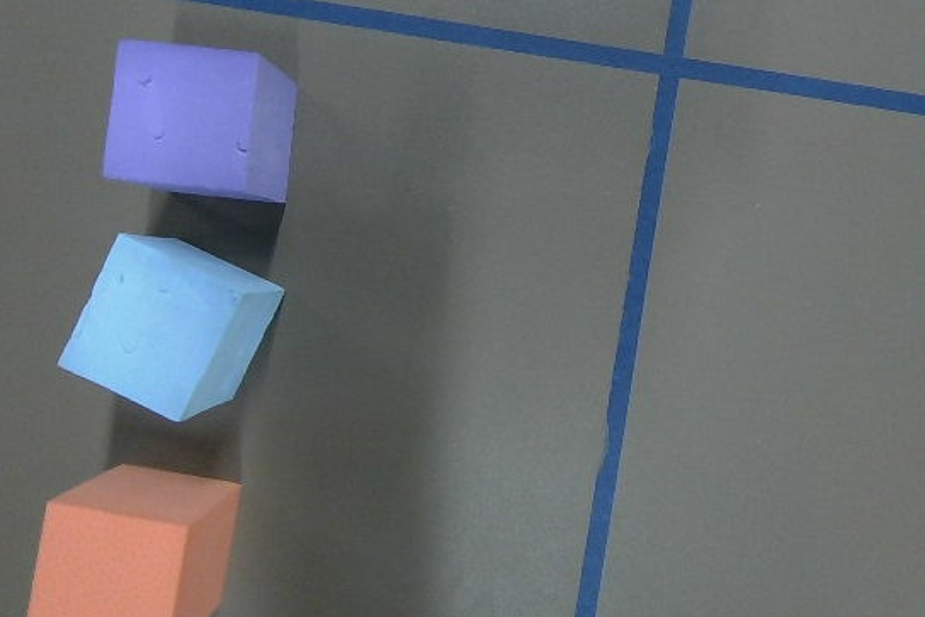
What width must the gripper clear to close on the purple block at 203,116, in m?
0.080
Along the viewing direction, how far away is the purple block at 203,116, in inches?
13.2
